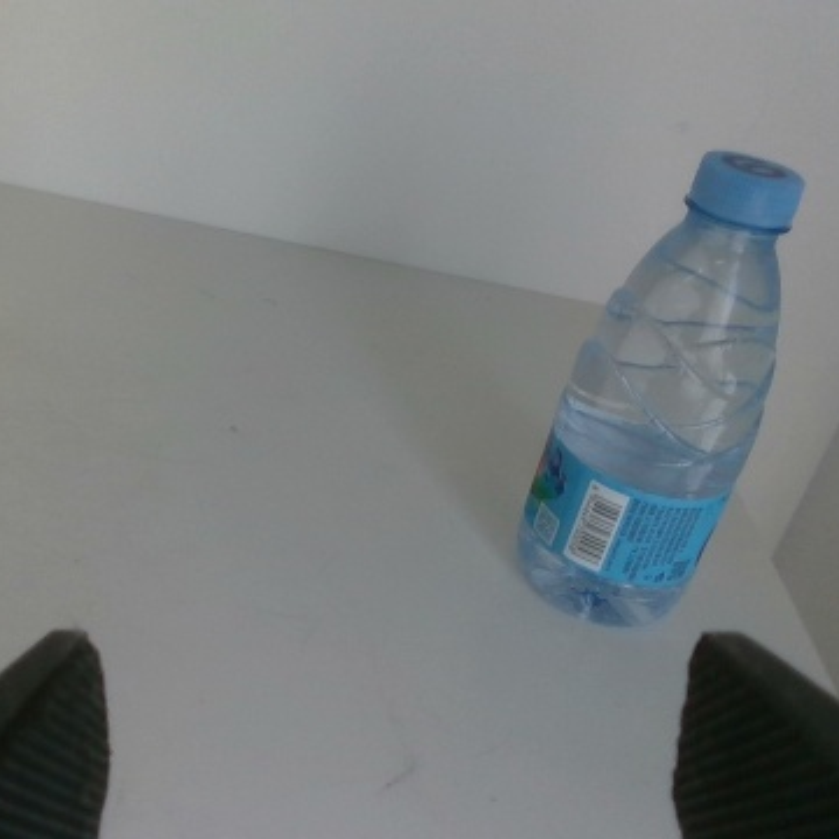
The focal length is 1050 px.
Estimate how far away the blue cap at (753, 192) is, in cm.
30.4
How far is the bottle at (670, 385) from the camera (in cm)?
36.5
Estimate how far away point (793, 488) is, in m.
0.731
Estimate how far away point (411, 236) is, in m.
0.637
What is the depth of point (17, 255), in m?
0.552
